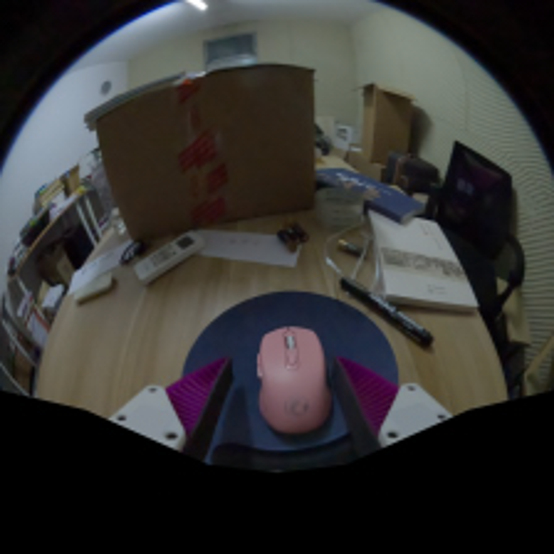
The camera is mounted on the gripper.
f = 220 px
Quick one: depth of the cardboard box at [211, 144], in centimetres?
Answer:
I'd estimate 31.0 centimetres.
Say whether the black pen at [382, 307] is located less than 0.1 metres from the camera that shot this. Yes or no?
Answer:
no
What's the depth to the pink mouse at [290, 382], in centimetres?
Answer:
Its depth is about 16.3 centimetres.
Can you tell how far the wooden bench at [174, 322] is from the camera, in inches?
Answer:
It's about 10.2 inches away.
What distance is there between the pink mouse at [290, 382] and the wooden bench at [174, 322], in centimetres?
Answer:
17.6 centimetres
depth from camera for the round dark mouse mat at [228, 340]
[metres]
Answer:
It's roughly 0.233 metres from the lens.
